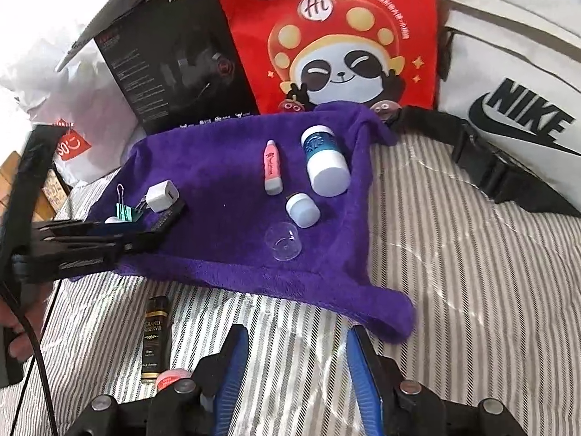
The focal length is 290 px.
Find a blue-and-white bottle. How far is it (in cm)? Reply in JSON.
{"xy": [324, 160], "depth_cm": 23.7}
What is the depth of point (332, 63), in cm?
26.1
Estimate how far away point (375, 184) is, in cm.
26.4
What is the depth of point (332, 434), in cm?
15.8
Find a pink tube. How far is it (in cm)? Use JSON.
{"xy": [273, 167], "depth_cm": 28.3}
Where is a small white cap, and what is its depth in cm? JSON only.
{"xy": [302, 210], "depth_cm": 23.2}
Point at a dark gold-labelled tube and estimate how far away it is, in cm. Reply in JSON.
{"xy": [154, 334], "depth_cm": 21.6}
